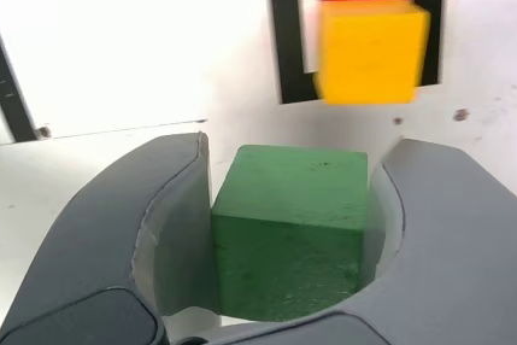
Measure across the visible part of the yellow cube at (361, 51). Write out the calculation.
Real size ≈ 4.5 cm
Edges: (319, 51), (424, 51)
Size in the image = 424 − 319 = 105 px
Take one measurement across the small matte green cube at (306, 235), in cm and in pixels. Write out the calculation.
Real size ≈ 3.7 cm
Edges: (213, 230), (361, 238)
Size in the image = √((361 − 213)² + (238 − 230)²) = 148 px
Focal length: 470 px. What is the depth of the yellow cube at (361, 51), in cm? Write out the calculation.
Distance = focal length × real size / size in the image = 470 × 4.5 / 105 = 20.1 cm
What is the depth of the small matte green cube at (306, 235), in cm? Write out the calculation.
Distance = focal length × real size / size in the image = 470 × 3.7 / 148 = 11.8 cm
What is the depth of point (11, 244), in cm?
38.1
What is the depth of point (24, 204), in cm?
36.1
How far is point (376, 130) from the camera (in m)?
0.305
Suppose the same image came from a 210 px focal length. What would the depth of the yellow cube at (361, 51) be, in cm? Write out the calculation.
Distance = focal length × real size / size in the image = 210 × 4.5 / 105 = 9.0 cm
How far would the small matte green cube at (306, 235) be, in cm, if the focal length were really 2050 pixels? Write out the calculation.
Distance = focal length × real size / size in the image = 2050 × 3.7 / 148 = 51.2 cm
